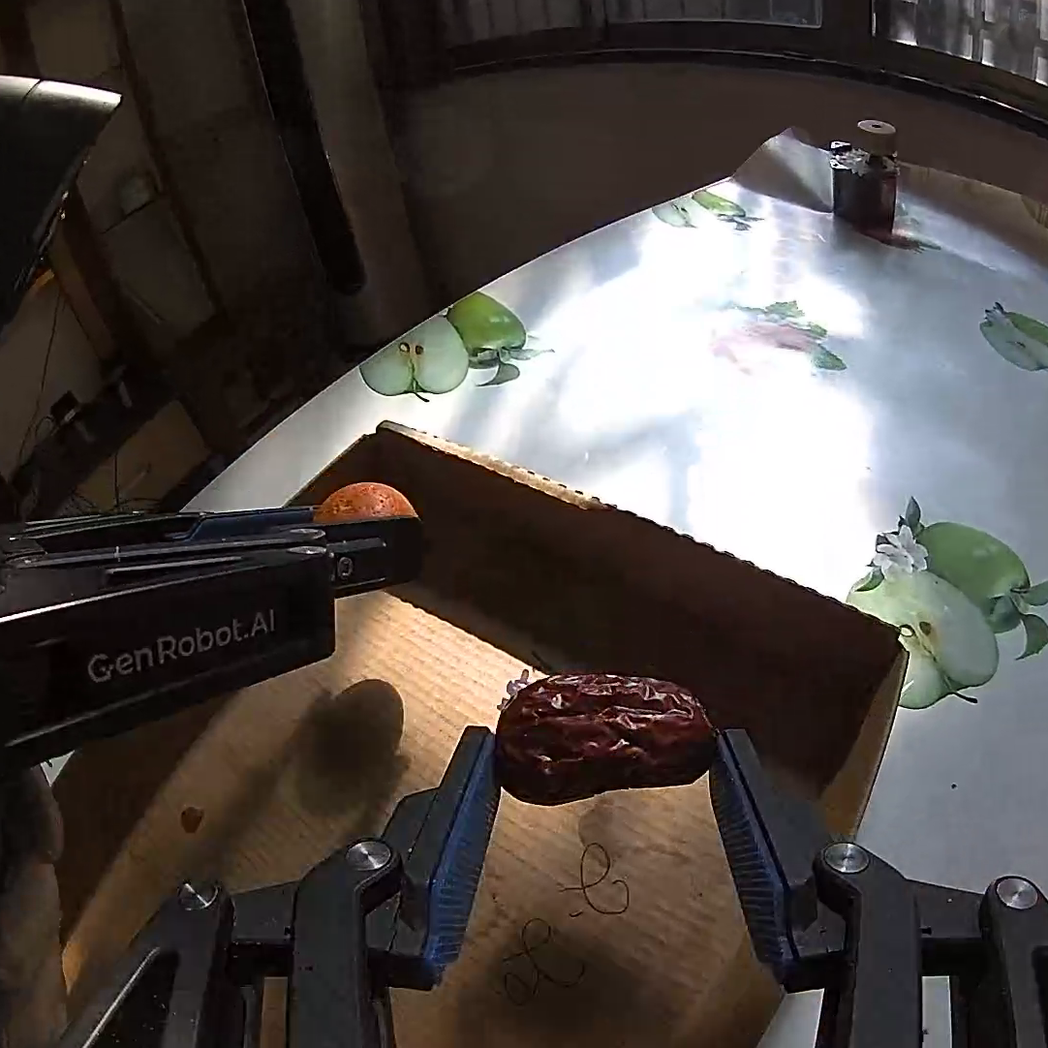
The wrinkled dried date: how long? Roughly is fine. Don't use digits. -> Four centimetres.
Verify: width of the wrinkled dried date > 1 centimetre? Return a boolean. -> True
